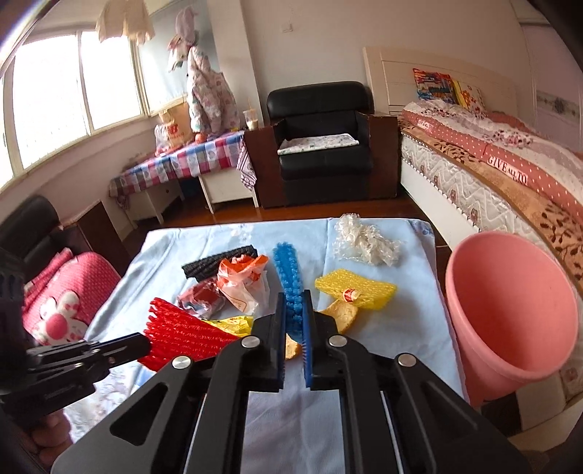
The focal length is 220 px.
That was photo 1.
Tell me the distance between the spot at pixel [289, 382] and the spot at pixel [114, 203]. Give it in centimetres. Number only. 209.4
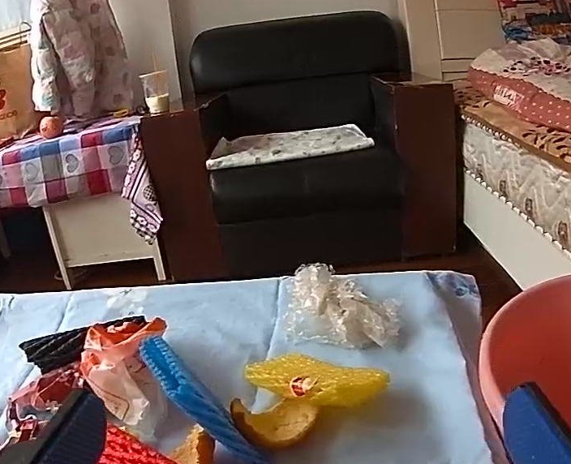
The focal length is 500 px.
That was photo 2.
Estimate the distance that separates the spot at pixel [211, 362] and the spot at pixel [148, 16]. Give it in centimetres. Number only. 186.3
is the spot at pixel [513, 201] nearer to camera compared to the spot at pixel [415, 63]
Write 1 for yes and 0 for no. 1
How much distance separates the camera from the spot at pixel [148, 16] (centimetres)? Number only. 186.8
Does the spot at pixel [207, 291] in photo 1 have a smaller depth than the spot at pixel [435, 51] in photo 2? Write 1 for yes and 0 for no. 1
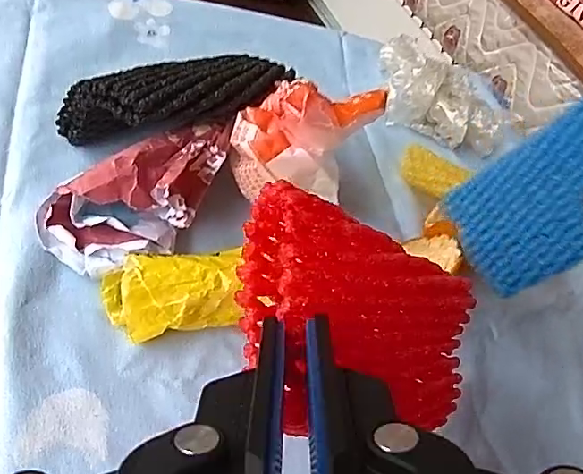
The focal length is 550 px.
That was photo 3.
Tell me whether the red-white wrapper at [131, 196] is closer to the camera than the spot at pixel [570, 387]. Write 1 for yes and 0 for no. 1
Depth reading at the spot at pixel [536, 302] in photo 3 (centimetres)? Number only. 30.0
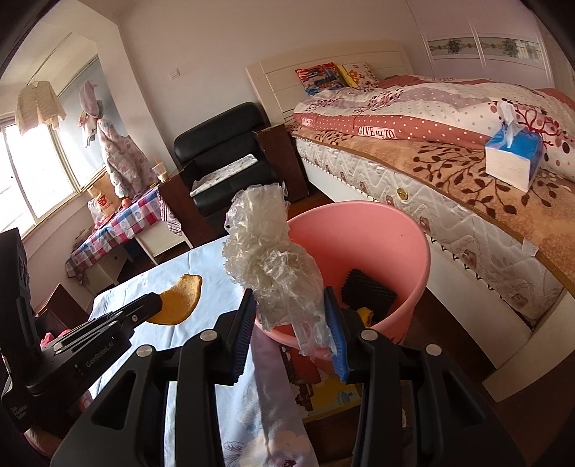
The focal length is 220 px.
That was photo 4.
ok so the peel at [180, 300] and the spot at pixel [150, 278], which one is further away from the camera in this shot spot at pixel [150, 278]
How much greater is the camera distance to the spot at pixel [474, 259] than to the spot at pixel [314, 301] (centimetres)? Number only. 24.2
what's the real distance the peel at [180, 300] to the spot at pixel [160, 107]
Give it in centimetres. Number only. 214.9
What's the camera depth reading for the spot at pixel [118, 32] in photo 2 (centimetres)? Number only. 178.6
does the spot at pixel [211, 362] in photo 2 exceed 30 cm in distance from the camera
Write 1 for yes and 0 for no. 1
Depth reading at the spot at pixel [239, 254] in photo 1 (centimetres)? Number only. 26.2
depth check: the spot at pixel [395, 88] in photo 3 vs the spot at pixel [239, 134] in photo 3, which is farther spot at pixel [395, 88] in photo 3
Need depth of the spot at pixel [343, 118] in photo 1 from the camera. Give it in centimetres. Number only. 150.5
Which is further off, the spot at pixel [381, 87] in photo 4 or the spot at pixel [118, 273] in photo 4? spot at pixel [118, 273] in photo 4
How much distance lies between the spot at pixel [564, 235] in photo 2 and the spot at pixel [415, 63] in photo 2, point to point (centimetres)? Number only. 122.2
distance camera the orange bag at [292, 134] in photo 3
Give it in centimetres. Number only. 22.0
